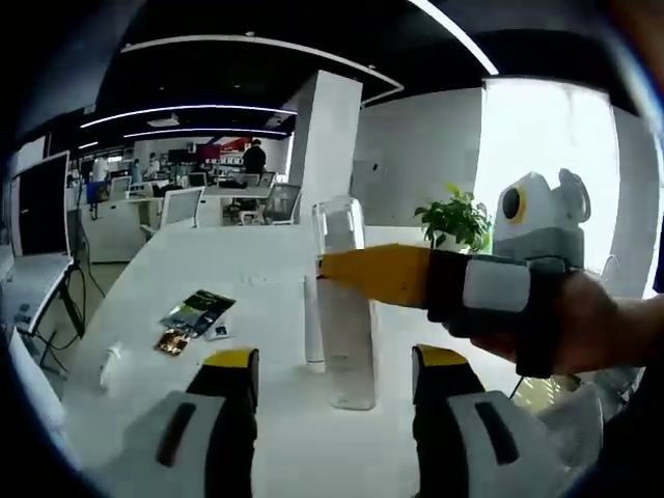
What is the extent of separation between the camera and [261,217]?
2.305 meters

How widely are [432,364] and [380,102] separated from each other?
13.915 feet

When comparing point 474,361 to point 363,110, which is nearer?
point 474,361

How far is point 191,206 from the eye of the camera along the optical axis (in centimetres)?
155.7

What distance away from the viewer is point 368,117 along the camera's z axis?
3.570m

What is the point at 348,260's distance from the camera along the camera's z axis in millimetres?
96

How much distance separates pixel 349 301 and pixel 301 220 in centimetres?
296.4

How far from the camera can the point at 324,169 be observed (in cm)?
287.5

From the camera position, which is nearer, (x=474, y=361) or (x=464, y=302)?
(x=464, y=302)

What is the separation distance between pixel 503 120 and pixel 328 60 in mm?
2419

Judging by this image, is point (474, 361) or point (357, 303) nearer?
point (357, 303)

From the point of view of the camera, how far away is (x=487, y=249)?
3.192ft

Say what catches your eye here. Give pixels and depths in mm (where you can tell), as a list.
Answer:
- potted plant (458,220): 877 mm
- slim tube (313,324)
- clear bottle (346,311)
- table (208,291): 480 mm

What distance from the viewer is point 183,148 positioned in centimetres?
362.2

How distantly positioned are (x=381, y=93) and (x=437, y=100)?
1175 mm

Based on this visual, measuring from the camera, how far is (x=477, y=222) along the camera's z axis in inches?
32.79

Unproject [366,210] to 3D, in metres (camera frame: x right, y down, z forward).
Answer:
(0.534, -0.674, 3.736)

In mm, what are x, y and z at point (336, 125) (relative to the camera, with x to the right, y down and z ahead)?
(10, -1730, 2712)
